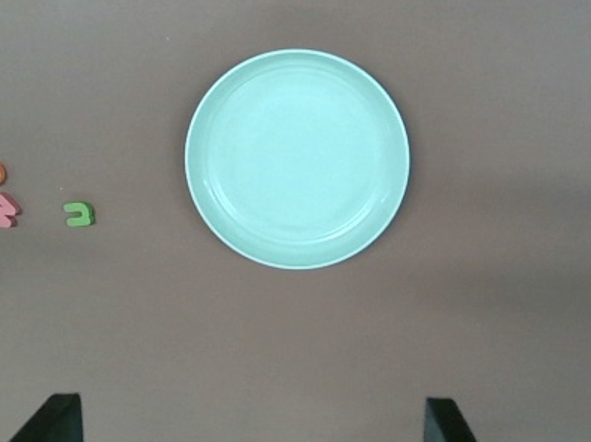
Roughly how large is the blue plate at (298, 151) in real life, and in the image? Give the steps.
Physical span ≈ 19.8 cm
Edges: (185, 159), (408, 159)
Span in pixels = 408 - 185 = 223 px
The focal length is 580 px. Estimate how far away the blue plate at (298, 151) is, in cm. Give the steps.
Distance = focal length * physical span / span in pixels = 580 * 19.8 / 223 = 51.5 cm
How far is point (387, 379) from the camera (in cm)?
59.2
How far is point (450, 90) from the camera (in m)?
0.516
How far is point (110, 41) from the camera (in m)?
0.524
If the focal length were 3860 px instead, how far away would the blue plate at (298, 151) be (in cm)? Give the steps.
Distance = focal length * physical span / span in pixels = 3860 * 19.8 / 223 = 342.7 cm
